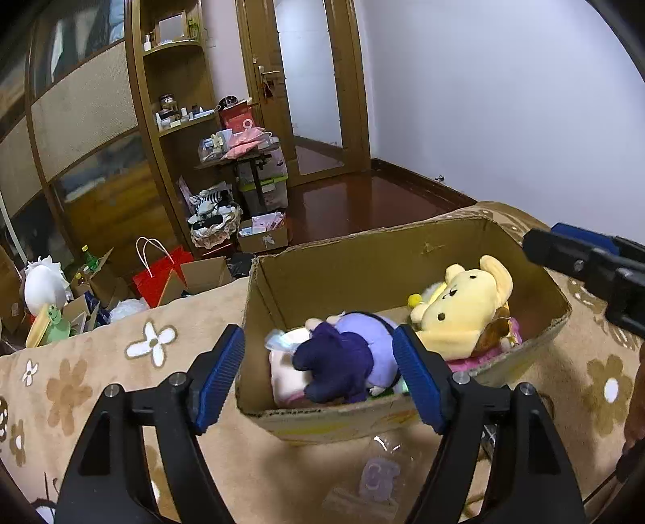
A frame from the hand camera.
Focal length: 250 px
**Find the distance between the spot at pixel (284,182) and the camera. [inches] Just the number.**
58.4

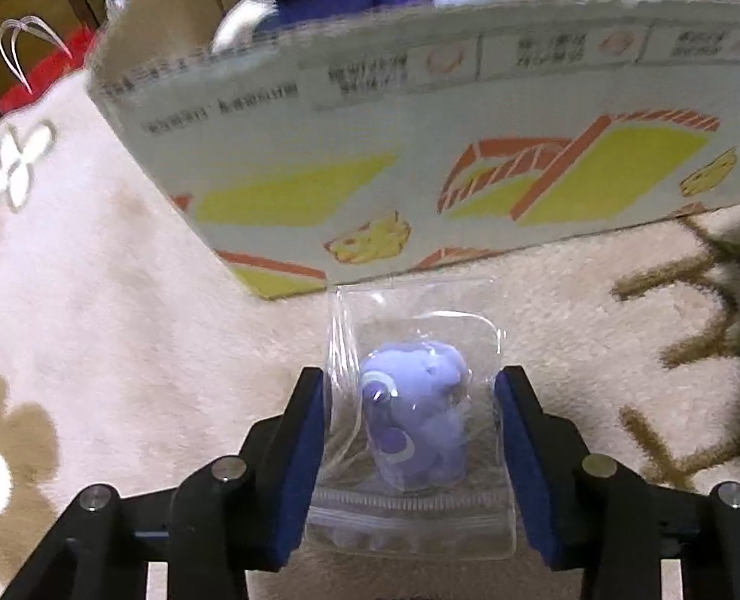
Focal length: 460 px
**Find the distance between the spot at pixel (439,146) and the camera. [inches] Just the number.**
4.3

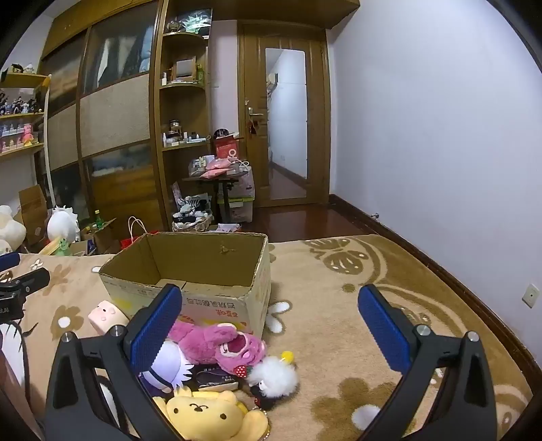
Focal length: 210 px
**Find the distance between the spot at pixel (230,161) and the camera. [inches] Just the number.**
48.3

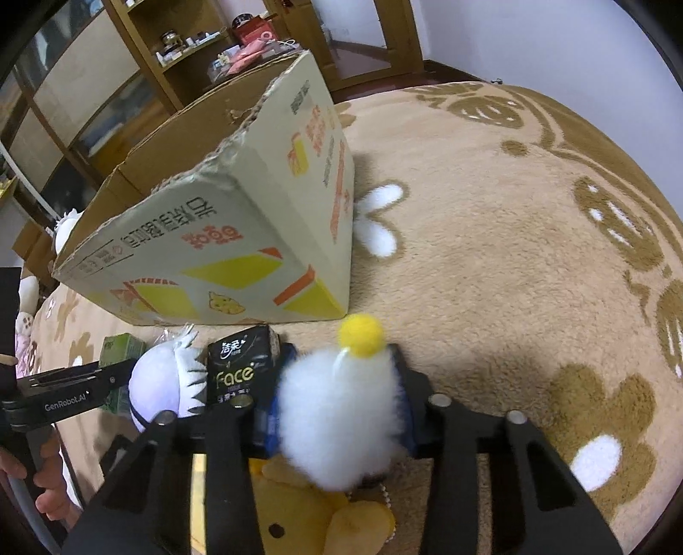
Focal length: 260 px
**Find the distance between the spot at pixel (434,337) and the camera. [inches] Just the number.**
4.9

